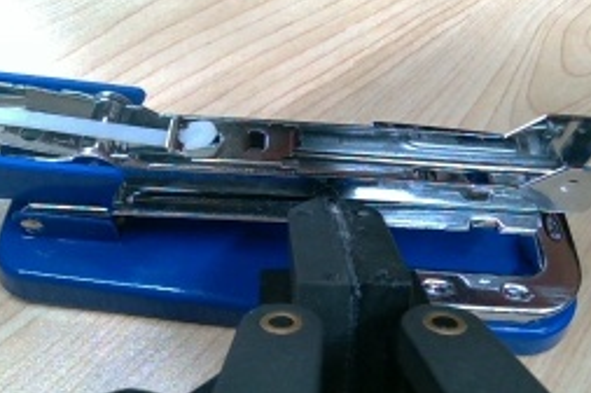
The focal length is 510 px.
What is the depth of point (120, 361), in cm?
10.9
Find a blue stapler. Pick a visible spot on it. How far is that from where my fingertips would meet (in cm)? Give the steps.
Where the fingertips would meet: at (325, 245), depth ≈ 11.2 cm
Blue stapler: at (155, 195), depth ≈ 10.5 cm
Ahead = object depth - fingertip depth = 10.5 - 11.2 = -0.7 cm
Right of the fingertips ≈ -3.6 cm
Down from the fingertips ≈ -1.1 cm
Total distance = √(ahead² + right² + down²) = √((-0.7)² + (-3.6)² + (-1.1)²) = 3.8 cm
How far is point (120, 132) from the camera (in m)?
0.103
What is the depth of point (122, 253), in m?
0.111
